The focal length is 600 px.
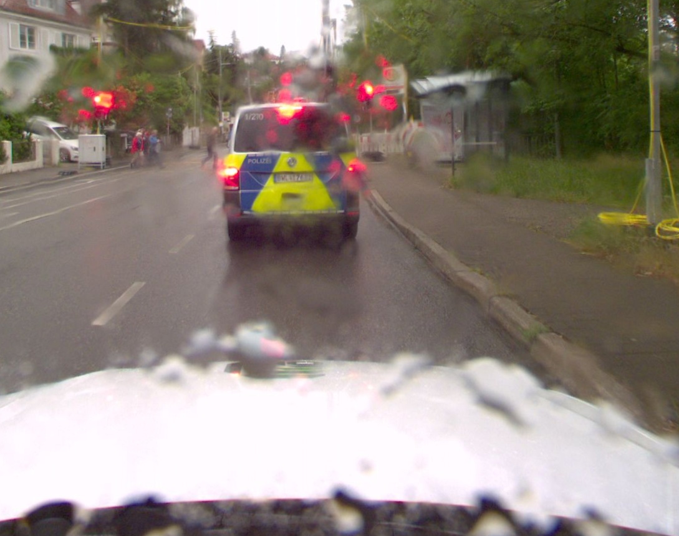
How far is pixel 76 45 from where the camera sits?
3760 centimetres

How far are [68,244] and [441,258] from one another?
16.5 ft

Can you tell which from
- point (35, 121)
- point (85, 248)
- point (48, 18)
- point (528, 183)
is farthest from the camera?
point (48, 18)

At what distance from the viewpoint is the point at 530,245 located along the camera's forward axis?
24.2 feet

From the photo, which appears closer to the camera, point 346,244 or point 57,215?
point 346,244

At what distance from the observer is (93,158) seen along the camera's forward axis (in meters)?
22.5

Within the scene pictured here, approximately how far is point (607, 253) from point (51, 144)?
72.8 feet

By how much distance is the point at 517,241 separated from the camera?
771cm

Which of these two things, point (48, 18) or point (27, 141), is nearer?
point (27, 141)

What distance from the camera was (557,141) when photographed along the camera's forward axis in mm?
21335

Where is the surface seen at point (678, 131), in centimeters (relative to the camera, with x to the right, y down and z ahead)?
(827, -342, 1573)

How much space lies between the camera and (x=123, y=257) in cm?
736

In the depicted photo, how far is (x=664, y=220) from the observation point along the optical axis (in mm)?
6244

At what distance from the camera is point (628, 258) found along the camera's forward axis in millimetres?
6327

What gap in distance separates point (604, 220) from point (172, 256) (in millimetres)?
4952

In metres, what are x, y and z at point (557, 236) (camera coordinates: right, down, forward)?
(2.66, -0.44, 8.01)

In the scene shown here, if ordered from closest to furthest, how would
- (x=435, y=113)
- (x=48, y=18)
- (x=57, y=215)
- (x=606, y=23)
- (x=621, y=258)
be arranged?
1. (x=621, y=258)
2. (x=57, y=215)
3. (x=606, y=23)
4. (x=435, y=113)
5. (x=48, y=18)

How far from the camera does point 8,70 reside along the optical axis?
3190cm

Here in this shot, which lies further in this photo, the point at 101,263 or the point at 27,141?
the point at 27,141

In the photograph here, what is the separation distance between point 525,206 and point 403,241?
357 cm

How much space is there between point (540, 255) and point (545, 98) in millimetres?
13445

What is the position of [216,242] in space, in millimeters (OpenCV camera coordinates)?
(-1716, -341, 8267)

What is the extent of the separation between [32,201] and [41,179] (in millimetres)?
6138
